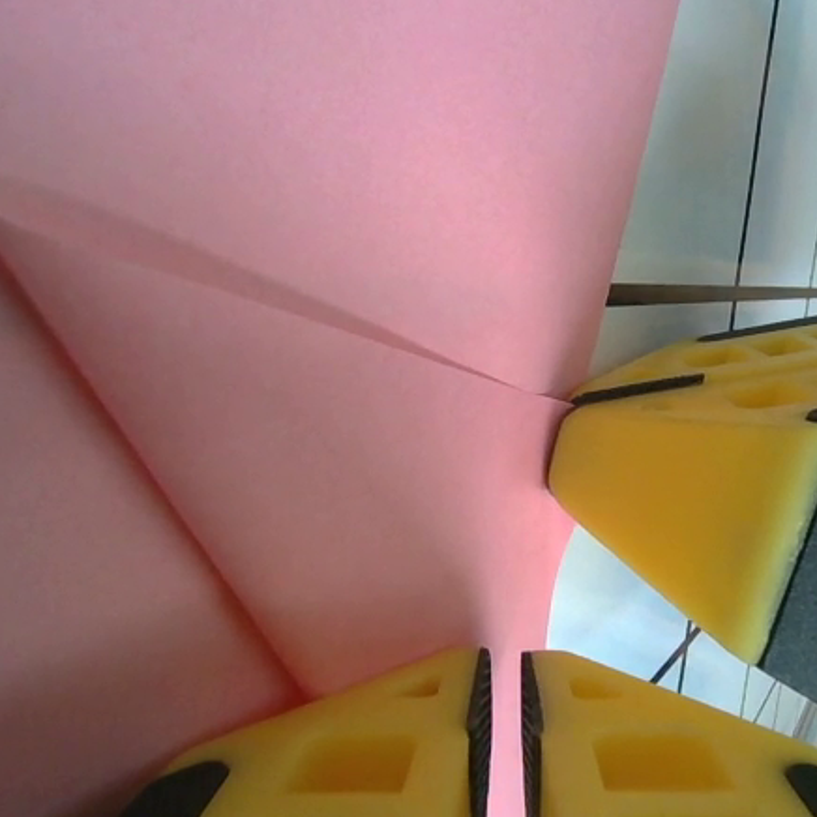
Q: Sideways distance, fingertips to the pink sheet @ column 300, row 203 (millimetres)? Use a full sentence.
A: The sideways correction needed to align the end effector with the pink sheet @ column 300, row 203 is 19 millimetres to the left.
